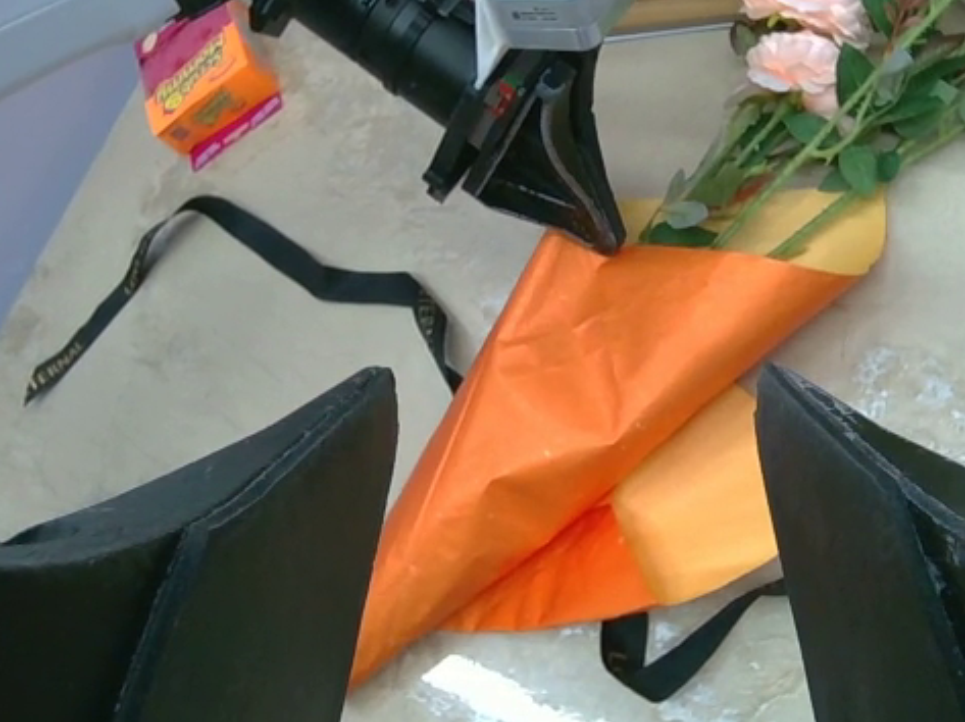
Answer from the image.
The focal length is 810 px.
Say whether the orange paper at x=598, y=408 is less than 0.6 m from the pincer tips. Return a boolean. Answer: true
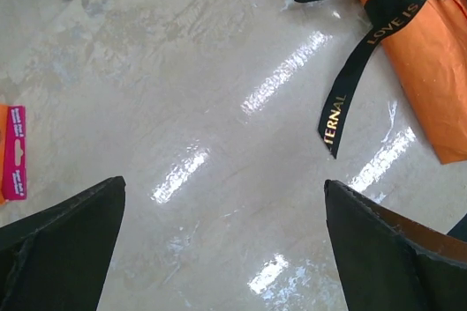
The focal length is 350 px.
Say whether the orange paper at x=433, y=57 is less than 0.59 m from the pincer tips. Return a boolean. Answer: true
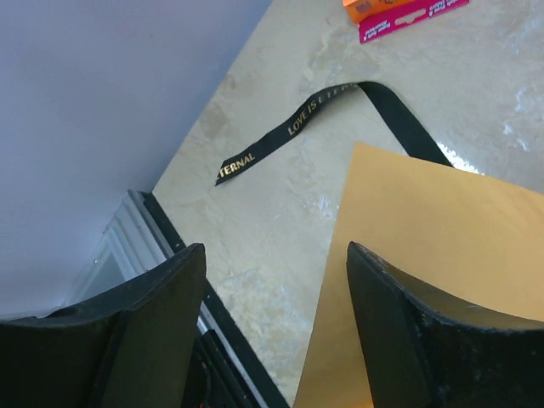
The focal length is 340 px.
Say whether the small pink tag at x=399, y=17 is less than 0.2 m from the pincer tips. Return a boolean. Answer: false
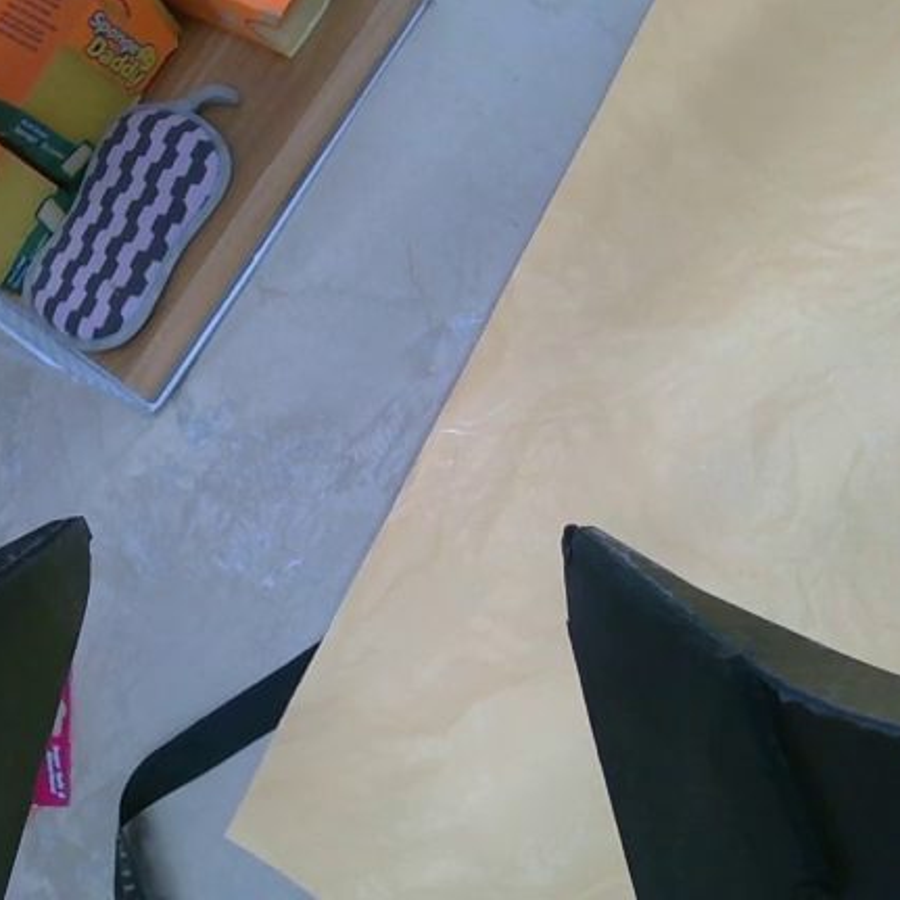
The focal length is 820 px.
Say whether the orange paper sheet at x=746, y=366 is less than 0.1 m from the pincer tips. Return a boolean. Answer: false
